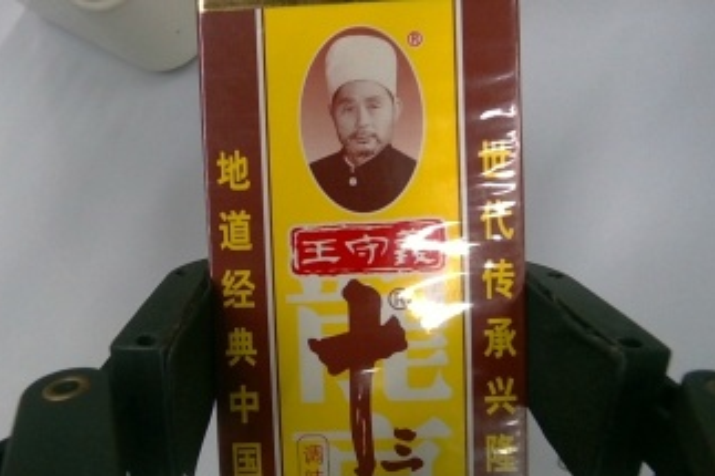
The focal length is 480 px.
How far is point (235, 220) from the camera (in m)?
0.079
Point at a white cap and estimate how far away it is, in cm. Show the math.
Position in the image: (361, 58)
Edge pixels: (326, 66), (395, 66)
Apparent size = 395 − 326 = 69 px
True size ≈ 1.1 cm
Depth = focal length × true size / apparent size = 480 × 1.1 / 69 = 7.7 cm
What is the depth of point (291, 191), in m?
0.079
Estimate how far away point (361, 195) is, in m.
0.079
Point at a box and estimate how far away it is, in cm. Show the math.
Position in the image: (361, 98)
Edge pixels: (210, 269), (522, 259)
Apparent size = √((522 − 210)² + (269 − 259)²) = 312 px
True size ≈ 5.1 cm
Depth = focal length × true size / apparent size = 480 × 5.1 / 312 = 7.8 cm
